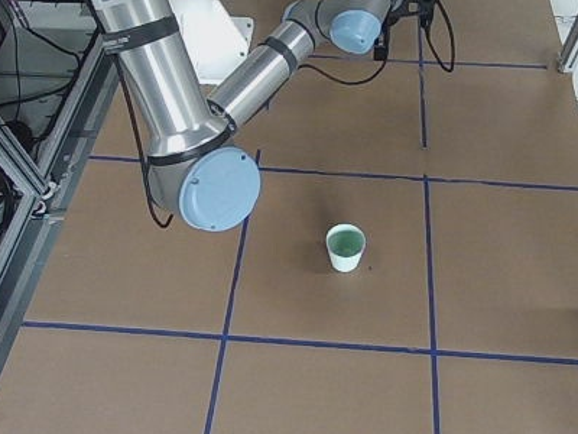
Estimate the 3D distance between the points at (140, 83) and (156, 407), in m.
0.600
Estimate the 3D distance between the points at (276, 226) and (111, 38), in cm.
60.4
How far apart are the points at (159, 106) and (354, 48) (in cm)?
36.4
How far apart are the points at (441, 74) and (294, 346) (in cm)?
82.6
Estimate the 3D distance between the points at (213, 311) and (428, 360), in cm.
42.5
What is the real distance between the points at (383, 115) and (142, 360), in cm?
78.8
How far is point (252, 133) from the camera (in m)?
1.310
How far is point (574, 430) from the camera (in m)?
0.928
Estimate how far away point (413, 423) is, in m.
0.935
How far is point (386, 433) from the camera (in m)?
0.929
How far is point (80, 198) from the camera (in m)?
1.203
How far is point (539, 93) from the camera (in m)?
1.399
